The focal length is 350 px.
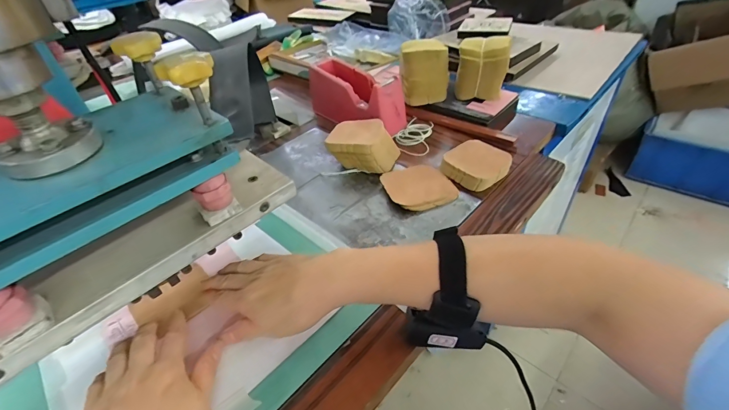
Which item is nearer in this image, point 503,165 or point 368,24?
point 503,165

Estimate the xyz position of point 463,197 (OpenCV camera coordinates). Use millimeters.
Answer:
(137, -10, 476)

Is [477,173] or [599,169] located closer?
[477,173]

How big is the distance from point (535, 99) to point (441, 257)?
20.84 inches

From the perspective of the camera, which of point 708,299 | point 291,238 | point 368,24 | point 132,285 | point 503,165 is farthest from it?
point 368,24

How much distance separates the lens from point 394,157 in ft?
1.804

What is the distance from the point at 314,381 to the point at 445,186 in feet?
0.996

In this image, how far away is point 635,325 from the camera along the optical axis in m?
0.244

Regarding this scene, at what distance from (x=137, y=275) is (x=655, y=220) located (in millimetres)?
2040

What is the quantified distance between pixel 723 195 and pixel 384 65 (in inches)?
74.80

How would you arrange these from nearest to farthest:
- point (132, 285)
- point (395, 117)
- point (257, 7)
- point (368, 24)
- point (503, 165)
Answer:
point (132, 285) → point (503, 165) → point (395, 117) → point (368, 24) → point (257, 7)

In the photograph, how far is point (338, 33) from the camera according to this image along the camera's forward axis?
86.9 cm

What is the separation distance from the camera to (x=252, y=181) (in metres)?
0.362

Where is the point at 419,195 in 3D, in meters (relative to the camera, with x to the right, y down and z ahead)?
(0.076, -0.013, 0.479)

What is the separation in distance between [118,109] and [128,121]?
3.0cm

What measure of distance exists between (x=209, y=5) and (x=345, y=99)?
1.768 meters

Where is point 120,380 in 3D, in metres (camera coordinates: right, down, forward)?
(-0.191, 0.137, 0.271)

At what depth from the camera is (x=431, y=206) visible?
0.466 m

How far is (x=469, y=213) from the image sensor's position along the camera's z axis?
45.2 centimetres

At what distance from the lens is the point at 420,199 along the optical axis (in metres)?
0.473

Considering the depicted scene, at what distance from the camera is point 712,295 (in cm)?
22.6

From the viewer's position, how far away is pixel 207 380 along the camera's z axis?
0.289 m

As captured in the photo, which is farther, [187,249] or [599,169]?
[599,169]
